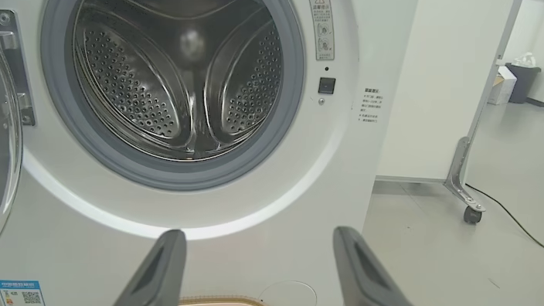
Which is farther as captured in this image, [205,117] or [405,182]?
[405,182]

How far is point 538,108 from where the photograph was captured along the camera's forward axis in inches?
108.71

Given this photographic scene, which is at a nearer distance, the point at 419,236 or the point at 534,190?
the point at 419,236

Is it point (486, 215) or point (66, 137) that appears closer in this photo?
point (66, 137)

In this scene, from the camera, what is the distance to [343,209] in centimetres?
54.8

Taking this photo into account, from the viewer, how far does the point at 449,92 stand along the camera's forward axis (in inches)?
44.13

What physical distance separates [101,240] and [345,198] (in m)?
0.347

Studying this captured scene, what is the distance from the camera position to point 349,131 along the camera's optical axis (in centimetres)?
50.2

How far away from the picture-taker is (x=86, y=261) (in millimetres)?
516

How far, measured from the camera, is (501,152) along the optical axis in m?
1.779

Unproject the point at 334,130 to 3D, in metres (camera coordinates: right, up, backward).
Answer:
(0.082, 0.028, -0.513)

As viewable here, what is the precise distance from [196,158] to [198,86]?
0.285 meters

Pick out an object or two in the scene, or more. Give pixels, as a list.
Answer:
- hinge [12,65]

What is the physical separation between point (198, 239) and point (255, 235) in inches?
3.19

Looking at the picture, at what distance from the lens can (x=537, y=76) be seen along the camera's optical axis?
290.2 centimetres

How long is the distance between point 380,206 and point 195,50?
0.732 metres

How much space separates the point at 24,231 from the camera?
48.5cm

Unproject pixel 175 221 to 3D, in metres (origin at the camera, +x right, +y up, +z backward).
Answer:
(-0.139, -0.101, -0.534)
